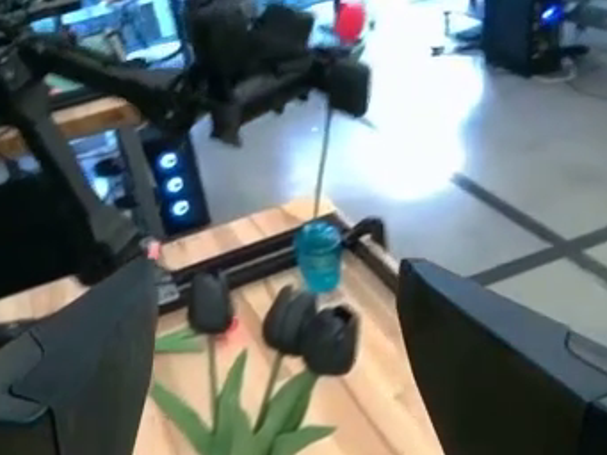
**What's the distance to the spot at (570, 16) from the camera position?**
The camera is 355.8 cm from the spot at (570, 16).

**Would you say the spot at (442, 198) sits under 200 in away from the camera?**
Yes

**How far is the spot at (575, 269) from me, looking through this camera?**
The depth is 227.6 cm.

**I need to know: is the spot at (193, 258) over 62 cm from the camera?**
Yes

